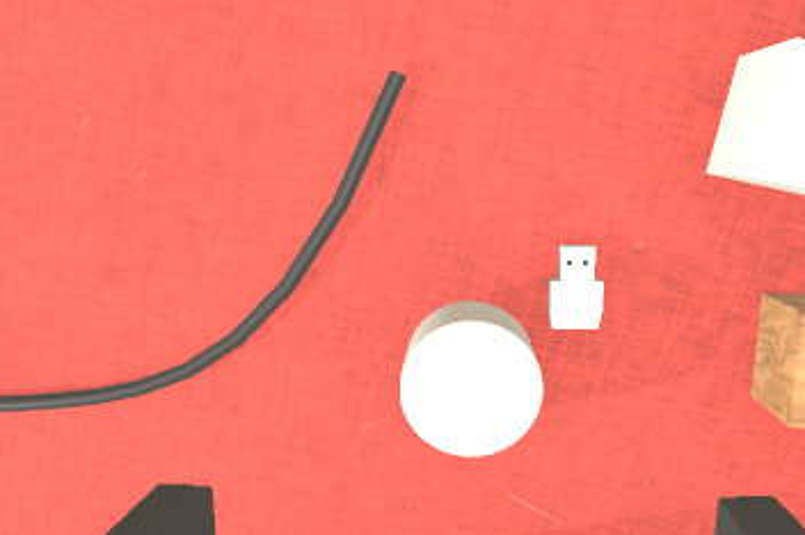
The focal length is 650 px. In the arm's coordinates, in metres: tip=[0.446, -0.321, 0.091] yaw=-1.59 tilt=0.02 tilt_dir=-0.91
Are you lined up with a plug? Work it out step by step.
Plug: at (575, 289)
Where the gripper would land: (461, 292)
Offset right in the image ≈ 0.039 m
Offset up in the image ≈ 0.004 m
Image right, in the arm's axes = (cos(yaw), sin(yaw)) = (cos(-1.59), sin(-1.59)) = (-0.019, -1.000)
Image up, in the arm's axes = (-sin(yaw), cos(yaw)) = (1.000, -0.019)
Move = offset right * image right + offset up * image up = 0.039 * (-0.019, -1.000) + 0.004 * (1.000, -0.019) = (0.003, -0.039) m
New position = tip + move = (0.446, -0.321) + (0.003, -0.039) = (0.449, -0.360) m
Distance to move = sqrt(0.003^2 + (-0.039)^2) = 0.039 m
Lined up (within 0.02 m)? 0.039 >= 0.02, so no
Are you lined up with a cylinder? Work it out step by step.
Cylinder: at (469, 380)
Where the gripper would land: (461, 292)
Offset right in the image ≈ 0.003 m
Offset up in the image ≈ -0.022 m
Image right, in the arm's axes = (cos(yaw), sin(yaw)) = (cos(-1.59), sin(-1.59)) = (-0.019, -1.000)
Image up, in the arm's axes = (-sin(yaw), cos(yaw)) = (1.000, -0.019)
Move = offset right * image right + offset up * image up = 0.003 * (-0.019, -1.000) + (-0.022) * (1.000, -0.019) = (-0.022, -0.003) m
New position = tip + move = (0.446, -0.321) + (-0.022, -0.003) = (0.424, -0.324) m
Distance to move = sqrt((-0.022)^2 + (-0.003)^2) = 0.022 m
Lined up (within 0.02 m)? 0.022 >= 0.02, so no
